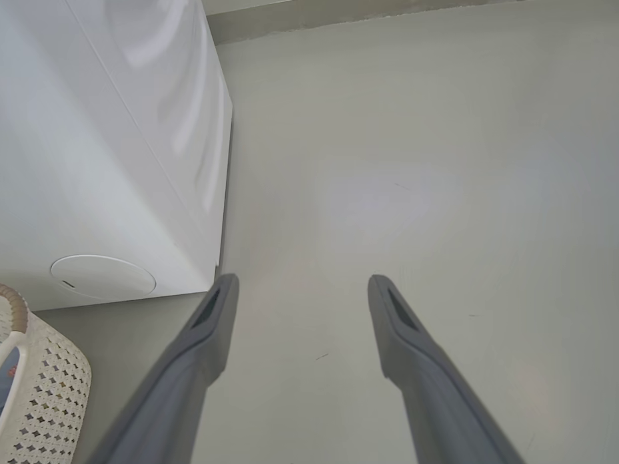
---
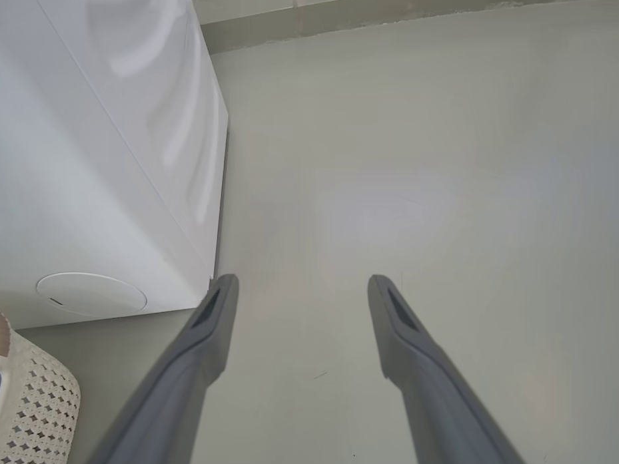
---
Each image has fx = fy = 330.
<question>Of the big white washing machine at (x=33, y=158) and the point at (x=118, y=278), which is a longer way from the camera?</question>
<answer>point at (x=118, y=278)</answer>
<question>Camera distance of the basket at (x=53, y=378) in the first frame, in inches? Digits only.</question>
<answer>11.6</answer>
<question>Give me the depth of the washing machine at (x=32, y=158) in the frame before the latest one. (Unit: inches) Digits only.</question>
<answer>8.2</answer>
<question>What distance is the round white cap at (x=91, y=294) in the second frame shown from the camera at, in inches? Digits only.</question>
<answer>12.8</answer>
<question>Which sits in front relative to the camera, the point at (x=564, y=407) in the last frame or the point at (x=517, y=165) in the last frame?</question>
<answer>point at (x=564, y=407) in the last frame</answer>
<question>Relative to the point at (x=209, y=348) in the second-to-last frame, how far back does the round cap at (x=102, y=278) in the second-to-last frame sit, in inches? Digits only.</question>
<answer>10.5</answer>
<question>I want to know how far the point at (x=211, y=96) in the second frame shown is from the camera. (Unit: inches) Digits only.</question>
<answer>19.9</answer>
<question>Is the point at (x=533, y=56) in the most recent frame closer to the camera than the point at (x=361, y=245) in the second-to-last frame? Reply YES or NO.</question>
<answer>NO.</answer>
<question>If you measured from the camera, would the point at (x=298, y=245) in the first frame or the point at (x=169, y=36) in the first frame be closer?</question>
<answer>point at (x=169, y=36) in the first frame</answer>
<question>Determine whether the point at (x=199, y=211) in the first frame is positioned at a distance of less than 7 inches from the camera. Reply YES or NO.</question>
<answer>NO.</answer>
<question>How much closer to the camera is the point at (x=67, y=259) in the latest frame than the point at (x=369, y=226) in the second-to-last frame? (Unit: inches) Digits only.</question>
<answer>6.7</answer>
